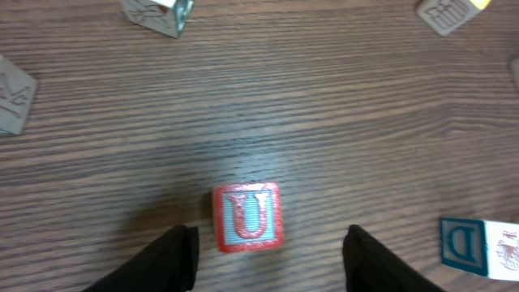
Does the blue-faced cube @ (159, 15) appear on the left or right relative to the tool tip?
That's left.
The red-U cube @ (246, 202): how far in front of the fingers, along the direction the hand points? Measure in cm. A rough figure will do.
That'd be 3 cm.
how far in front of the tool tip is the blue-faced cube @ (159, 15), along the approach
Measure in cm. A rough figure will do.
Estimated 9 cm.
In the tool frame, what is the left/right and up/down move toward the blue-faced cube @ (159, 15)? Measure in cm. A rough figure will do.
Move the gripper 6 cm left and 7 cm up.
